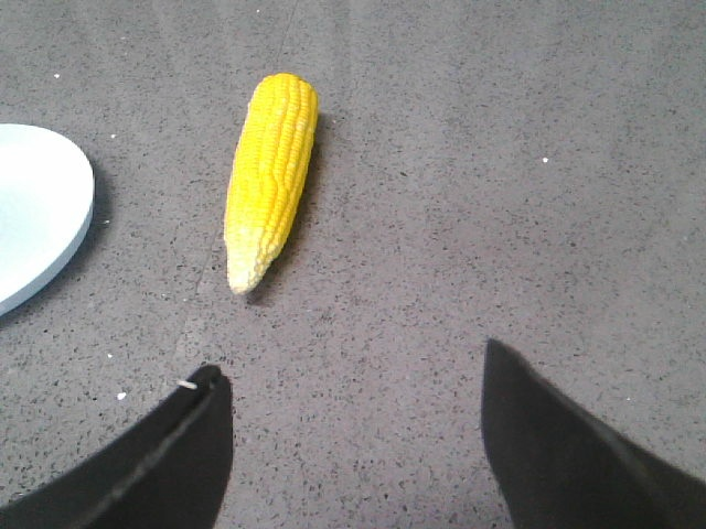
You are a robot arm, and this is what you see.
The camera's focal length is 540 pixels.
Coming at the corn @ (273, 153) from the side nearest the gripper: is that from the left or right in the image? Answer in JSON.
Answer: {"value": "right"}
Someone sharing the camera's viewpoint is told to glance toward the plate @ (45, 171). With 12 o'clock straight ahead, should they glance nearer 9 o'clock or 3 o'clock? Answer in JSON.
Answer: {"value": "9 o'clock"}
